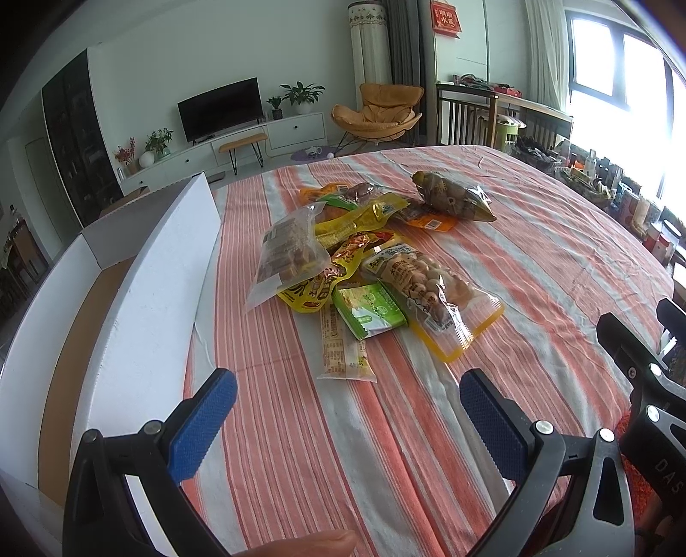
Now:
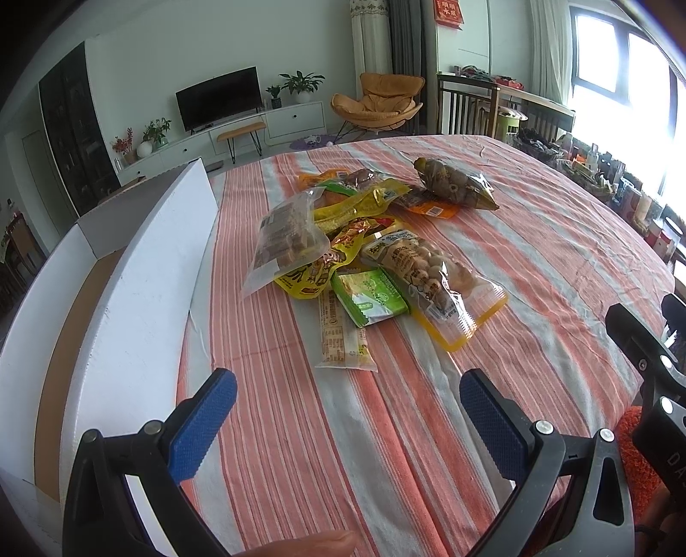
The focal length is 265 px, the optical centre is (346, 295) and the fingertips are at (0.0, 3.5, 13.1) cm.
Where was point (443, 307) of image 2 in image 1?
[440, 319]
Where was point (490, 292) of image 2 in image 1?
[486, 303]
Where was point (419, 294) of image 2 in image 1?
[417, 307]
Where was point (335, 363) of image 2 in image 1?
[336, 374]
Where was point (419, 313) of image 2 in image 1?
[417, 325]
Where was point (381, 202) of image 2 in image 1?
[380, 217]
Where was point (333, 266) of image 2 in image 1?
[334, 280]
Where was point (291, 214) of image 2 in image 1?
[293, 229]
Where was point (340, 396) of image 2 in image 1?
[342, 405]
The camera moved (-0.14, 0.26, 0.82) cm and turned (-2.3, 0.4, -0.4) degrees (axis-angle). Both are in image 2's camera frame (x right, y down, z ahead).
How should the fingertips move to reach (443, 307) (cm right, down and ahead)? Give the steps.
Match in image 1: (440, 319)
Lens distortion: small
With the camera's turn undone = (440, 319) rotated by (2.3, -0.4, 0.4) degrees = (438, 309)
Parallax in x = 438 − 443 = -5 px, too small to triangulate
Depth by eye ≈ 20.1 cm
Right of the camera ≈ 7.7 cm
Down from the camera ≈ 1.0 cm
Offset = (right, down, depth) − fingertips = (7.7, 1.0, 20.1) − (0.0, 3.5, 13.1) = (7.7, -2.5, 7.0) cm
Between the fingers? no
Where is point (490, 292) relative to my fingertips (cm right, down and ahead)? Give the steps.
Match in image 1: (486, 303)
Lens distortion: too large to triangulate
Depth by eye ≈ 21.3 cm
Right of the camera ≈ 12.9 cm
Down from the camera ≈ -0.3 cm
Offset = (right, down, depth) − fingertips = (12.9, -0.3, 21.3) − (0.0, 3.5, 13.1) = (12.9, -3.8, 8.2) cm
Between the fingers? no
